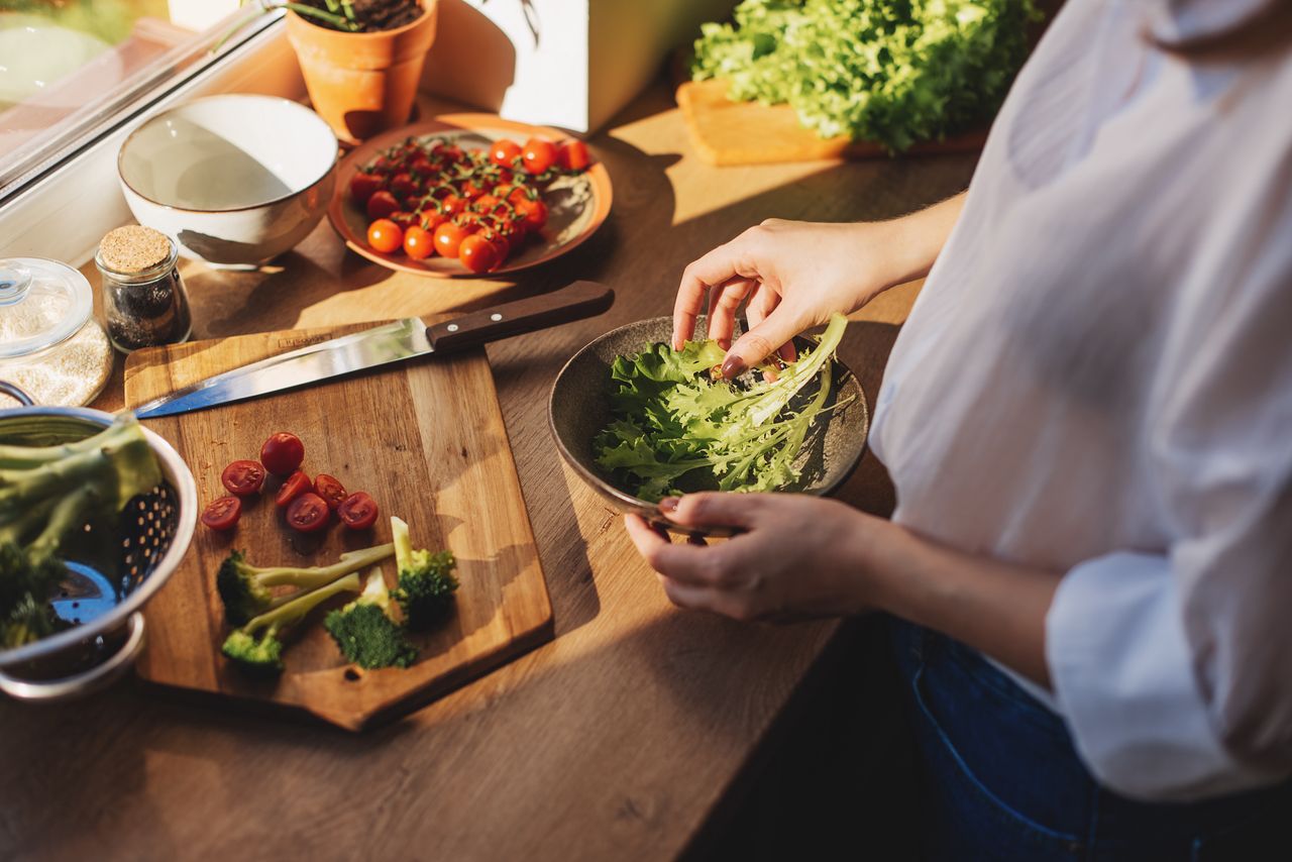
[INFO] far object the broccoli floret at pixel (258, 580) vs the ceramic bowl at pixel (230, 175): ceramic bowl
[INFO] far object the kitchen knife vs the orange plate: orange plate
[INFO] far object the point at (692, 210) vs the spice jar with seeds at pixel (142, 289): point at (692, 210)
